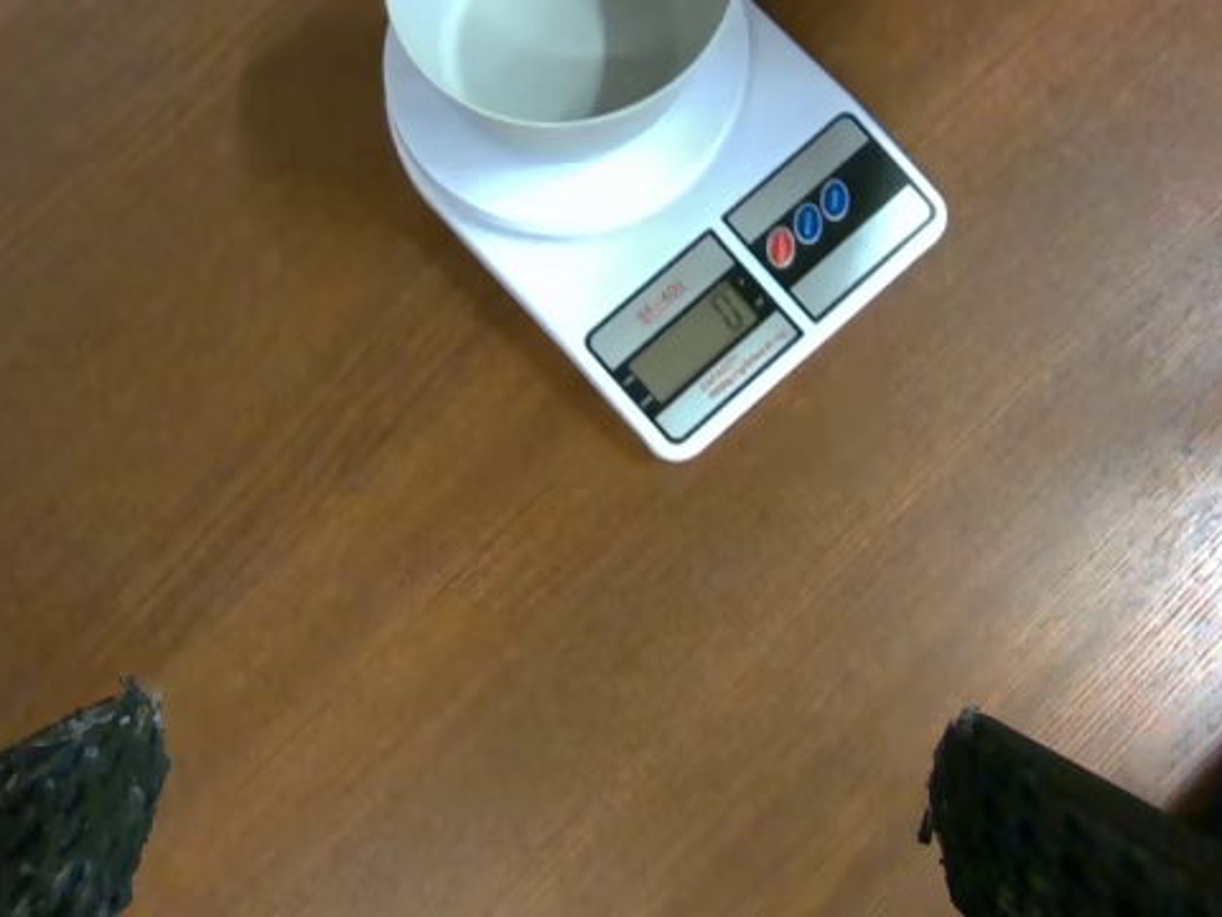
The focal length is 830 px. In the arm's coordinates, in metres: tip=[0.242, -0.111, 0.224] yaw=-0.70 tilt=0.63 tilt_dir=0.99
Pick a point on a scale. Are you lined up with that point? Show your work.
Scale: at (767, 281)
Spot straight below the gripper: (608, 644)
Gap right in the picture ≈ 0.062 m
Gap up in the picture ≈ 0.141 m
Picture right, in the arm's axes = (cos(yaw), sin(yaw)) = (cos(-0.70), sin(-0.70)) = (0.765, -0.644)
Picture up, in the arm's axes = (-sin(yaw), cos(yaw)) = (0.644, 0.765)
Move = gap right × picture right + gap up × picture up = 0.062 × (0.765, -0.644) + 0.141 × (0.644, 0.765) = (0.138, 0.068) m
Target = tip + move = (0.242, -0.111) + (0.138, 0.068) = (0.380, -0.043) m
Length of the move = √(0.138² + 0.068²) = 0.154 m
Lined up (within 0.02 m)? 0.154 ≥ 0.02, so no
